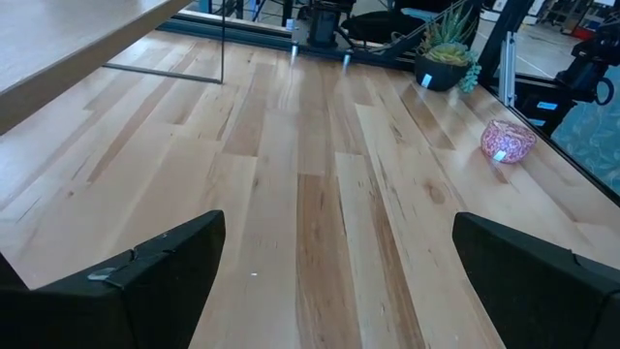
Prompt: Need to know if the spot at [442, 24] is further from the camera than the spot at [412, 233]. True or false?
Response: true

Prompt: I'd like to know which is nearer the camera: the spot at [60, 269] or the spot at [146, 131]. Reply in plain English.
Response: That would be the spot at [60, 269].

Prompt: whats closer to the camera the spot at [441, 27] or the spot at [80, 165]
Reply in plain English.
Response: Closer: the spot at [80, 165]

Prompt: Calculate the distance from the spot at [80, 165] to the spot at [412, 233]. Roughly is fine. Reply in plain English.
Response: It comes to 0.31 meters.

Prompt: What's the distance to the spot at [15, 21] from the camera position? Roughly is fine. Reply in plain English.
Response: 0.15 meters.

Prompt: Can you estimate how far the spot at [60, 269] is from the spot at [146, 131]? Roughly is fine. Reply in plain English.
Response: 0.18 meters or so.

